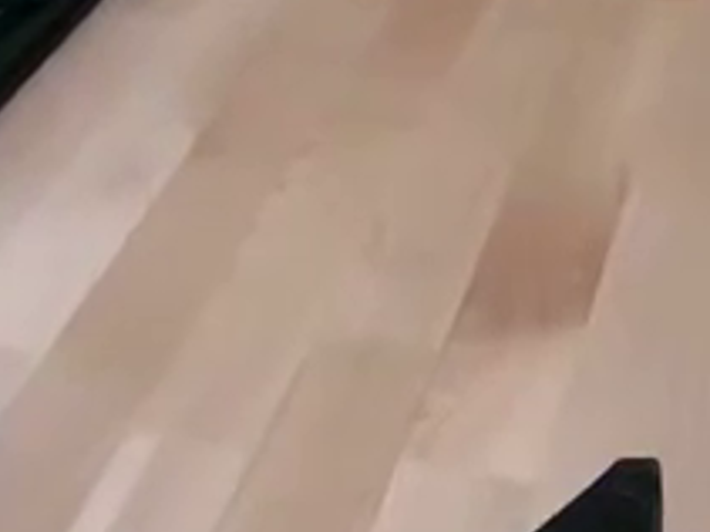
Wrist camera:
The spot at x=45, y=186 has a depth from the camera of 49.8cm.
From the viewpoint, the spot at x=99, y=190 is farther than the spot at x=149, y=345 by approximately 7.0cm.
The distance between the lens and the spot at x=704, y=382 is 35.6cm.
In this image, the depth of the spot at x=486, y=372 is roughly 37.8cm.
